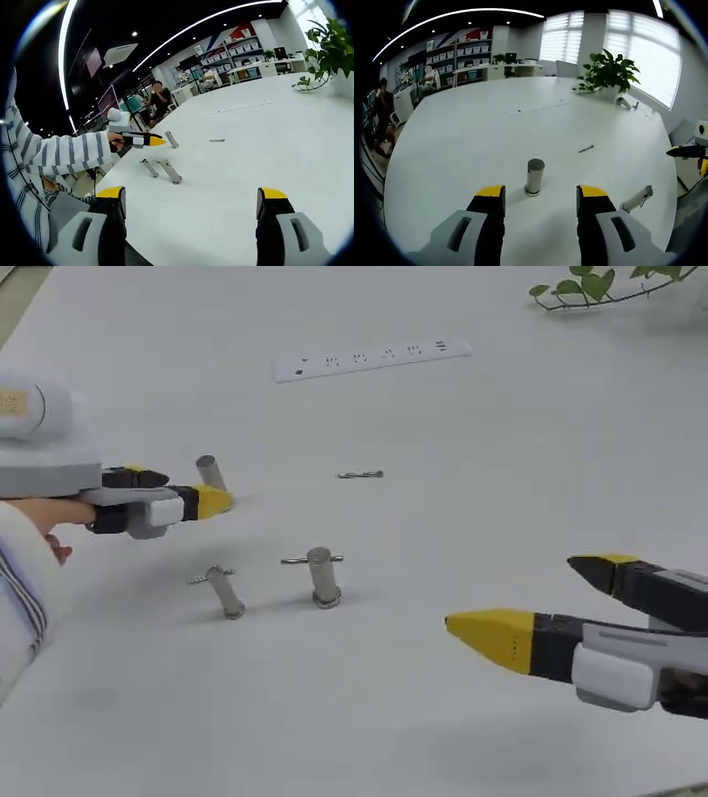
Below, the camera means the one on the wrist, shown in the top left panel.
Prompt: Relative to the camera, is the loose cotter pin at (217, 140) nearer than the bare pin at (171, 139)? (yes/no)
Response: yes

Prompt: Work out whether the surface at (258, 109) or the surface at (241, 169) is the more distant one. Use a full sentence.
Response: Seen from the camera, of the surface at (258, 109) and the surface at (241, 169) the further one is the surface at (258, 109).

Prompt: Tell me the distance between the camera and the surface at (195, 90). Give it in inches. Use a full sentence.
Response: The picture puts the surface at (195, 90) at a depth of 155.1 inches.

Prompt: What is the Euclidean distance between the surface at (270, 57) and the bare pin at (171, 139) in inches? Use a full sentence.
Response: Taking depth into account, the surface at (270, 57) and the bare pin at (171, 139) are 129.7 inches apart.

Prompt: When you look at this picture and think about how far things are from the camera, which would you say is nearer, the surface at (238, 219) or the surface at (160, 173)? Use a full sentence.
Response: Between the surface at (238, 219) and the surface at (160, 173), the one more in the foreground is the surface at (238, 219).

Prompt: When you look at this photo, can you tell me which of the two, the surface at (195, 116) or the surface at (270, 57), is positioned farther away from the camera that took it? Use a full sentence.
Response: From the camera's viewpoint, the farther of the surface at (195, 116) and the surface at (270, 57) is the surface at (270, 57).

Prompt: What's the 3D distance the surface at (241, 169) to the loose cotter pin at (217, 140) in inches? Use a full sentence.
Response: The distance of the surface at (241, 169) from the loose cotter pin at (217, 140) is about 5.6 inches.

